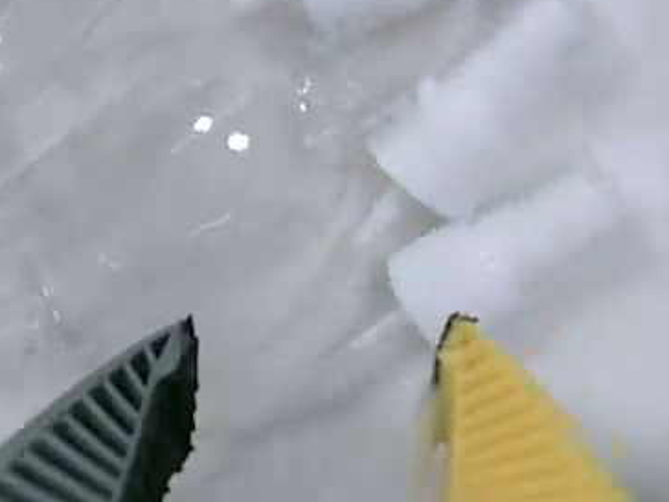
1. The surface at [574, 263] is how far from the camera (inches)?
6.3 in.
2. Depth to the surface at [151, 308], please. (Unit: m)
0.194 m.
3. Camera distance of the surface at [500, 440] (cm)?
10.9 cm.
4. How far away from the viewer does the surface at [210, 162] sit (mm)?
177 mm.
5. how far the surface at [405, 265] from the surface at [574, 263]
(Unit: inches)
1.2 in.
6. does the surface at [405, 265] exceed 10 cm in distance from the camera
Yes.
